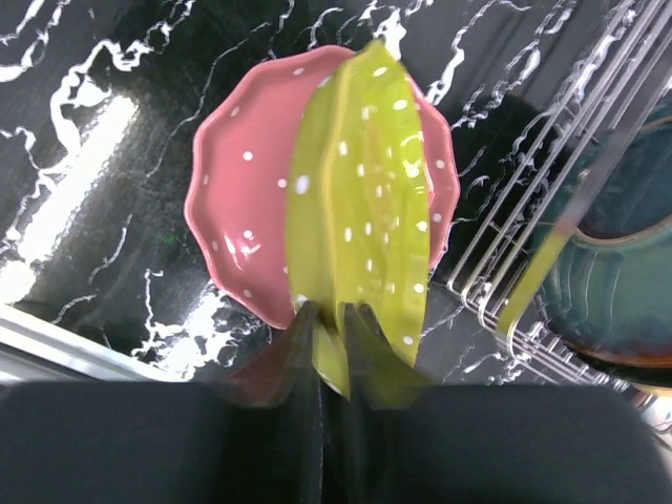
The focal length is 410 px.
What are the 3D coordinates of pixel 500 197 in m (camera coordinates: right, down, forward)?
(0.143, -0.051, 0.359)

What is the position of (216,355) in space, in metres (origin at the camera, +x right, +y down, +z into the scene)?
(-0.092, 0.076, 0.312)

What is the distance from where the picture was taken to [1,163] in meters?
0.238

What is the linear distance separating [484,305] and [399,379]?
335mm

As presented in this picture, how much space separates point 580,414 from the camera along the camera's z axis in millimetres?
33

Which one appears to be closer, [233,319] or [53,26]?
[53,26]

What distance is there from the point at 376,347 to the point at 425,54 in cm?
27.4

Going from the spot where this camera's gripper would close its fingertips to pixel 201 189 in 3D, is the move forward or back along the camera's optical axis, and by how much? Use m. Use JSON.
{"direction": "forward", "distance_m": 0.110}

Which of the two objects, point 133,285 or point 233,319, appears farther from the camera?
point 233,319

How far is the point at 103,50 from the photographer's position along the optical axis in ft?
0.783

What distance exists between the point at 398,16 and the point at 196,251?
220 mm

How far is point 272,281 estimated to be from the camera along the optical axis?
30.0 centimetres

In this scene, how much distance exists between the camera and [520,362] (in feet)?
1.383

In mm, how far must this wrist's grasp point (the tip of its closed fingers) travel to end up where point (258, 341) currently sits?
188

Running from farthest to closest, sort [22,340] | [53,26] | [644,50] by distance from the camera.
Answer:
[644,50]
[22,340]
[53,26]

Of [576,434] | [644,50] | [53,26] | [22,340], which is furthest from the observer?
[644,50]

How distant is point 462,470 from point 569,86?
16.04 inches

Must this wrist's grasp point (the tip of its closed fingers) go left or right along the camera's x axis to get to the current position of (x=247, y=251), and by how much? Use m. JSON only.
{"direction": "left", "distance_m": 0.062}

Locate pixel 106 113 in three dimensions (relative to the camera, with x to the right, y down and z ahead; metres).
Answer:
(-0.141, -0.087, 0.248)

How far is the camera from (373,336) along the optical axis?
102 mm

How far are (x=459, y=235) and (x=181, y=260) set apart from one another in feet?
0.744

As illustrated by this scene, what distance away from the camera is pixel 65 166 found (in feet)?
0.814

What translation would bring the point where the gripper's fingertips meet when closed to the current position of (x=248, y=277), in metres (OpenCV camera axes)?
(-0.061, -0.004, 0.142)

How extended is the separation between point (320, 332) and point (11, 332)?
23.5cm

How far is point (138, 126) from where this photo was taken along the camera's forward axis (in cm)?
25.5

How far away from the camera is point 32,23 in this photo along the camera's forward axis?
22.5cm

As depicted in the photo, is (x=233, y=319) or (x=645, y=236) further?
(x=233, y=319)
